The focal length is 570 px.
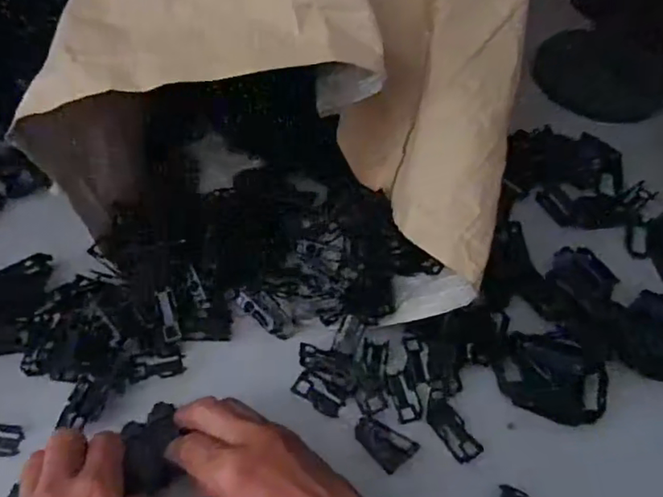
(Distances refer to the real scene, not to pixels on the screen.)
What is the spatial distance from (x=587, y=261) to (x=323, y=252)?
227mm

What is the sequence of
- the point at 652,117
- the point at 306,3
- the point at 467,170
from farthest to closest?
1. the point at 652,117
2. the point at 467,170
3. the point at 306,3

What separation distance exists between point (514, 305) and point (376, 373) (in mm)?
129

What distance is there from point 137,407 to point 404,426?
7.51 inches

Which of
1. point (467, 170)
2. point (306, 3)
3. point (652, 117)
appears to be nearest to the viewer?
point (306, 3)

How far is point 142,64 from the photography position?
355 mm

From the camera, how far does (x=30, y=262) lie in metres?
0.46

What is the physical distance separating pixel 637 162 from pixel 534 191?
10.1 centimetres

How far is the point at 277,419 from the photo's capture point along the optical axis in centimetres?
41.4

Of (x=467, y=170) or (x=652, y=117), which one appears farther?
(x=652, y=117)

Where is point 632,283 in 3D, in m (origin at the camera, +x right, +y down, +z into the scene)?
(0.255, 0.030, 0.488)

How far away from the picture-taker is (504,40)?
45.6 centimetres

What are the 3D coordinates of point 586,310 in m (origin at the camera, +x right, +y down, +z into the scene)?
(0.210, 0.051, 0.474)

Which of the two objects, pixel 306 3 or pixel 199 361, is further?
pixel 199 361

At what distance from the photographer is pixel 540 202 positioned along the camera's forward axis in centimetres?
55.7

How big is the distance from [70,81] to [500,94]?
303 mm

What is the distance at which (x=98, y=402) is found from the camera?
39.9cm

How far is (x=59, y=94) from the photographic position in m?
0.35

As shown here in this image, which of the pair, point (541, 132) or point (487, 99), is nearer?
point (487, 99)

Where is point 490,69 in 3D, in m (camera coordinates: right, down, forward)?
(0.123, -0.138, 0.447)

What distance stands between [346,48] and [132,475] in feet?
1.00

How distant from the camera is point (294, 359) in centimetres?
43.1

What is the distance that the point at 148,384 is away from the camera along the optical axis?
1.360 ft
